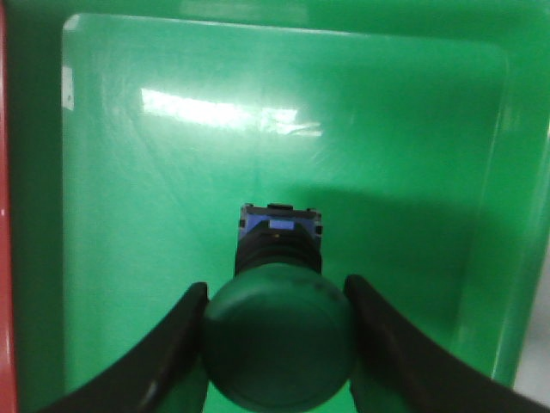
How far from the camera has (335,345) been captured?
9.8 cm

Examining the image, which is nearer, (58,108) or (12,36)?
(12,36)

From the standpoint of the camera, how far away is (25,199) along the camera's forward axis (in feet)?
0.707

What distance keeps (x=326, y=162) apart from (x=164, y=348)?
0.478 ft

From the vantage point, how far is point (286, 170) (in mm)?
214

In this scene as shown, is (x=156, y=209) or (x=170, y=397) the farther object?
(x=156, y=209)

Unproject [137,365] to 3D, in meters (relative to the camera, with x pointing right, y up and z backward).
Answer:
(-0.024, -0.030, -0.075)

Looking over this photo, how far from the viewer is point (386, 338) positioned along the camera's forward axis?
0.269ft

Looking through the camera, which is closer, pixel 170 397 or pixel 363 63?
pixel 170 397

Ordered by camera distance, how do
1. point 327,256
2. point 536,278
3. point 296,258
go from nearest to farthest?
point 296,258 → point 536,278 → point 327,256

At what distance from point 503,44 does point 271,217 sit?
128 mm

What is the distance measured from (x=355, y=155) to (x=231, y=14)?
89 millimetres

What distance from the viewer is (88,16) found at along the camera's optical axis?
21.3 centimetres

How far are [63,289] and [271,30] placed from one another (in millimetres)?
181

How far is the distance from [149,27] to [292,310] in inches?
6.78

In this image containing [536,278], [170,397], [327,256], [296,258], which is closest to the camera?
[170,397]

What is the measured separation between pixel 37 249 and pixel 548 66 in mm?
255

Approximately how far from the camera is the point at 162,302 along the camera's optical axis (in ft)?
0.779

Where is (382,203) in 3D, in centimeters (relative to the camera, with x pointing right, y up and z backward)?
(5.5, -0.3, -21.0)

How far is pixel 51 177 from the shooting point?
225 mm

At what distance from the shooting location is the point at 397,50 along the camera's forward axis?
0.646ft

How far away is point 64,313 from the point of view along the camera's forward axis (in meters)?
0.245

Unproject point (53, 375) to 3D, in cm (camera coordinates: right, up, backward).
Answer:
(-12.7, -10.4, -24.8)
